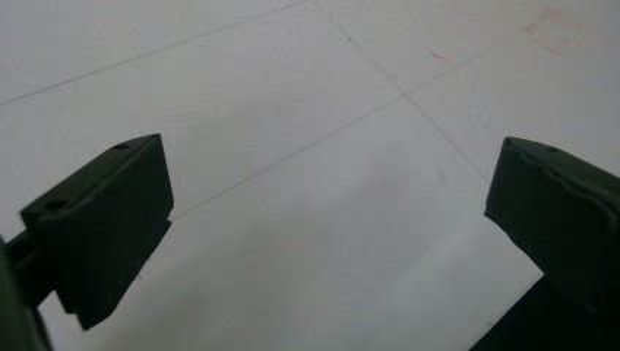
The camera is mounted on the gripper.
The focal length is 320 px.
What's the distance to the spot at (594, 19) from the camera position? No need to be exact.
23 cm, roughly.
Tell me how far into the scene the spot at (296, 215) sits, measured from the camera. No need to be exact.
I'd estimate 14 cm.
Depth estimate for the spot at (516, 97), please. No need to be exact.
The camera is 19 cm from the spot at (516, 97).
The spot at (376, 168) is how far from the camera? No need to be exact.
Roughly 15 cm from the viewpoint.
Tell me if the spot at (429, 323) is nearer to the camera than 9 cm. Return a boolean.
False
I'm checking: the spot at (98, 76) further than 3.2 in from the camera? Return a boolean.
True
